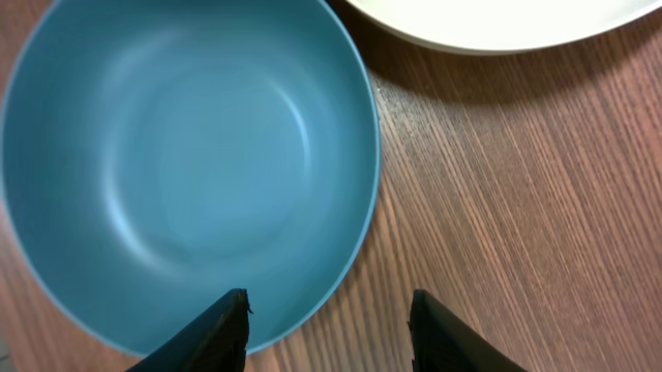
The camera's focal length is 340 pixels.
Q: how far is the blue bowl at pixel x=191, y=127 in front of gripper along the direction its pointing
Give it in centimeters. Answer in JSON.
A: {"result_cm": 13.0}
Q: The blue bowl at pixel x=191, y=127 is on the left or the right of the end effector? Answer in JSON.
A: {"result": "left"}
